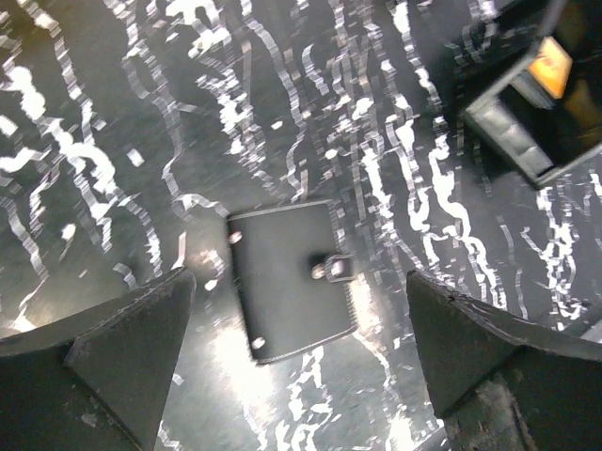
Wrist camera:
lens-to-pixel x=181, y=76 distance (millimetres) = 247
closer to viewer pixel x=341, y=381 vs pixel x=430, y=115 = pixel x=341, y=381
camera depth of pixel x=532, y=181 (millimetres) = 346
